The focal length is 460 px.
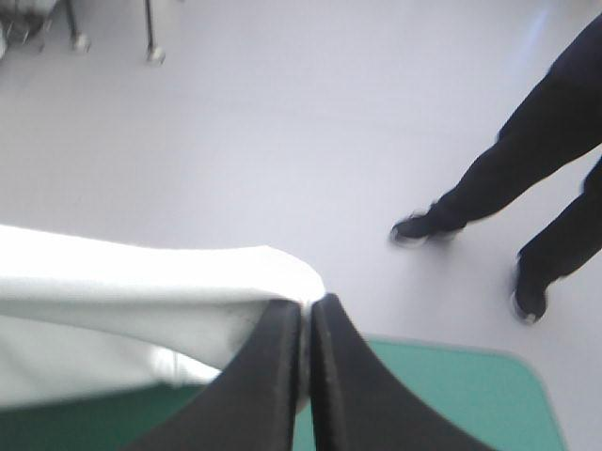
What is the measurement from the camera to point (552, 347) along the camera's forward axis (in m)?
1.102

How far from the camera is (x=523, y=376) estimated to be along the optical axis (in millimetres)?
432

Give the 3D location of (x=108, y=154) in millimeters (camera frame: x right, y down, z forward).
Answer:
(-573, -148, 1403)

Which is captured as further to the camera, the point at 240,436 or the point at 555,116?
the point at 555,116

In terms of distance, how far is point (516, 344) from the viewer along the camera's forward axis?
1.095 meters

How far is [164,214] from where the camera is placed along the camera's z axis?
124.8cm

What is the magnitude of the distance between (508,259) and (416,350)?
95.7 cm

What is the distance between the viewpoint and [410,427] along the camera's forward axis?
0.065m

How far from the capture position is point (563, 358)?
1087 millimetres

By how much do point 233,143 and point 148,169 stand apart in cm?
28.6

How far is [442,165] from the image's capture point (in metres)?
1.553

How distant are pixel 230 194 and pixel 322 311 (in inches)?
49.07

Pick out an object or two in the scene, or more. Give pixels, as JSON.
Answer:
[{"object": "T-shirt", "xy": [142, 281]}]

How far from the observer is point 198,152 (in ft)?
4.790

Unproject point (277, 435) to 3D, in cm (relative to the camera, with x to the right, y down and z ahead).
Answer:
(-0.3, 3.1, 6.2)

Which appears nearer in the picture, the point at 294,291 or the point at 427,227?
the point at 294,291

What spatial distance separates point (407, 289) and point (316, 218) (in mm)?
316

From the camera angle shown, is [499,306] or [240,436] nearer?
[240,436]
